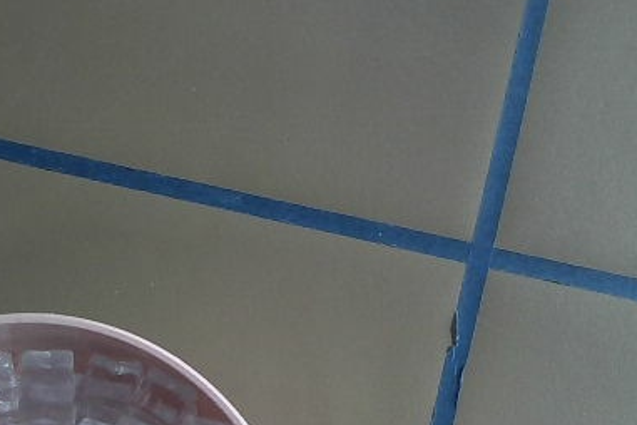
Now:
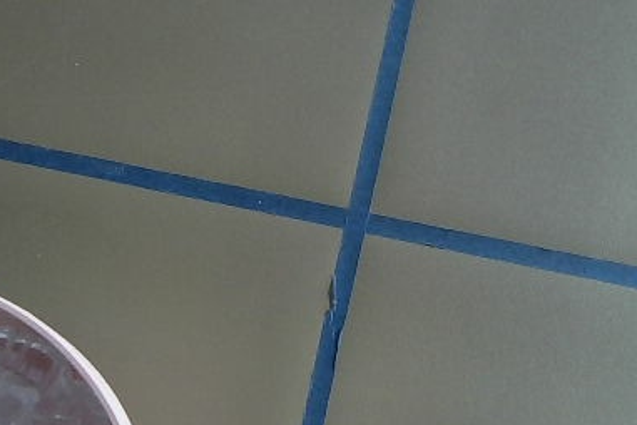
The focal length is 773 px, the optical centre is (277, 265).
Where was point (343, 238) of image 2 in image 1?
[466, 273]
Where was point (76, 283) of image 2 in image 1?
[191, 314]
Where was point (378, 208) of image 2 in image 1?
[503, 243]
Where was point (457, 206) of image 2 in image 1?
[585, 242]
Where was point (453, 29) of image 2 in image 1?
[583, 59]
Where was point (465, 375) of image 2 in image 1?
[591, 416]
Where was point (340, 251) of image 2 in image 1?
[462, 287]
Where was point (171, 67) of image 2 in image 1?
[289, 94]
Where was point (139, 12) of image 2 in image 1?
[257, 37]
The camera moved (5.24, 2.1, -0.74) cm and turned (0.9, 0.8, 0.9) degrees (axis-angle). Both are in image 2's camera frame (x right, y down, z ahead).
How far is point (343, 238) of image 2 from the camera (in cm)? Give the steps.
Same point in image 1: (466, 273)
Lens distortion: small
With the camera's turn undone = (466, 273) rotated by (-0.9, -0.8, -0.9) degrees = (455, 282)
Parallax in x = 455 − 343 = 112 px
Pixels from centre = 455 − 277 = 178 px
Depth = (focal length × move right − pixels from centre × move ahead) / parallax = (773 × 5.24 − 178 × (-0.74)) / 112 = (4050.52 − (-131.72)) / 112 = 4182.24 / 112 = 37.3 cm
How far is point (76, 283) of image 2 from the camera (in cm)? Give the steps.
Same point in image 1: (191, 314)
Lens distortion: small
With the camera's turn undone = (191, 314) rotated by (-0.9, -0.8, -0.9) degrees = (181, 328)
Parallax in x = 181 − 76 = 105 px
Pixels from centre = 181 − 277 = -96 px
Depth = (focal length × move right − pixels from centre × move ahead) / parallax = (773 × 5.24 − (-96) × (-0.74)) / 105 = (4050.52 − 71.04) / 105 = 3979.48 / 105 = 37.9 cm
